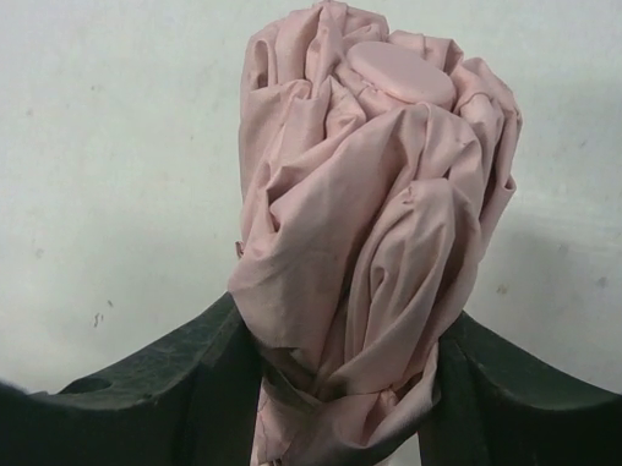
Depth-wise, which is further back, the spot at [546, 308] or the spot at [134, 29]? the spot at [134, 29]
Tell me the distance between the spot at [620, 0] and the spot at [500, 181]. 8.1 in
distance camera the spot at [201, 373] 3.3 in
